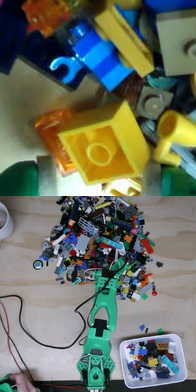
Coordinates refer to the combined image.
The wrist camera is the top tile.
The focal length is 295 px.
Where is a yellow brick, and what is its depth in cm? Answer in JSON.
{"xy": [101, 143], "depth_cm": 8.2}
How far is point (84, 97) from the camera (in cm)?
8.7
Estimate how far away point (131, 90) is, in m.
0.09
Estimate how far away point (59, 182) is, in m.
0.10
